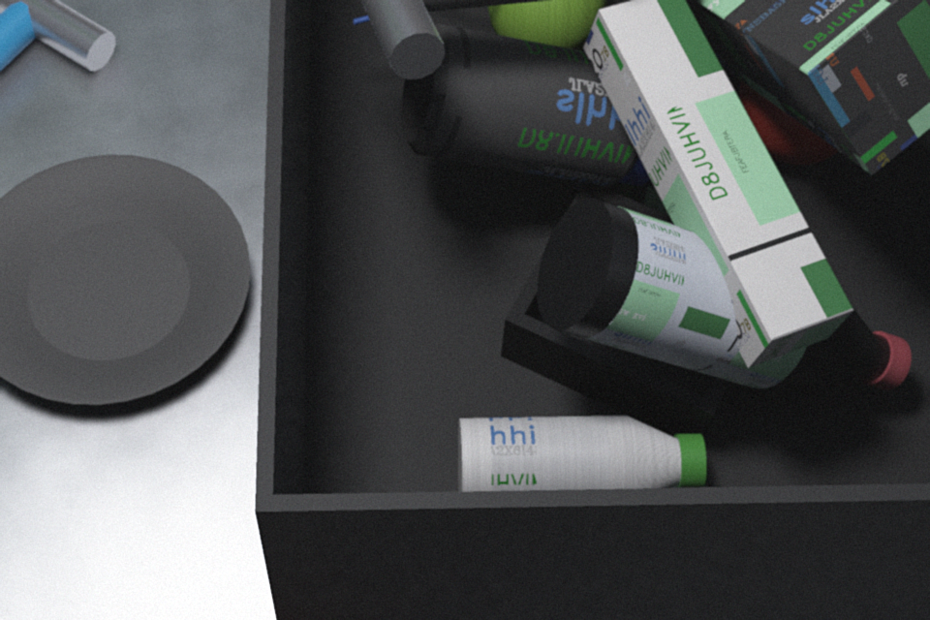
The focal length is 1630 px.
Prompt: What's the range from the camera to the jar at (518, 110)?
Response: Its depth is about 87.0 cm.

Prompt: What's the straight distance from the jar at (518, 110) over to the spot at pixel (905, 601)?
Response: ~31.9 cm

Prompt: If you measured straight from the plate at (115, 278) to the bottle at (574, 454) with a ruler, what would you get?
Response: Roughly 29.1 cm in a straight line.

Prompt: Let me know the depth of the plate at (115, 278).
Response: Looks like 94.0 cm.

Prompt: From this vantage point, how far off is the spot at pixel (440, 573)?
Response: 70.9 cm, roughly.

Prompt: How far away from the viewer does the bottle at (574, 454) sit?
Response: 84.3 cm.

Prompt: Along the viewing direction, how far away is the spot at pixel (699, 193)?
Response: About 80.5 cm.

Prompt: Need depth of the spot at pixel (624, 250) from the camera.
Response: Its depth is about 77.8 cm.

